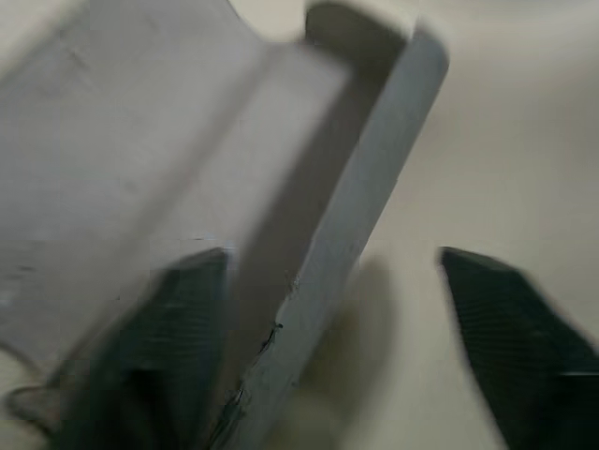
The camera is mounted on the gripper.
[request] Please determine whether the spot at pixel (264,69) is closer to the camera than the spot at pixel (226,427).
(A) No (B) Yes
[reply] A
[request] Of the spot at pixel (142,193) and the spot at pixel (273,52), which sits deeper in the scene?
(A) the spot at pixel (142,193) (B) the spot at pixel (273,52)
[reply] B
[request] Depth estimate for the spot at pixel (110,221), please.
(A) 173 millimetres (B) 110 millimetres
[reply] B
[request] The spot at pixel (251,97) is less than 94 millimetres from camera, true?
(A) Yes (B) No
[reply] B
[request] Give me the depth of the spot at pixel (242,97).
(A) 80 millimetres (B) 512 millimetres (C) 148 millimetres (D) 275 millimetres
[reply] C
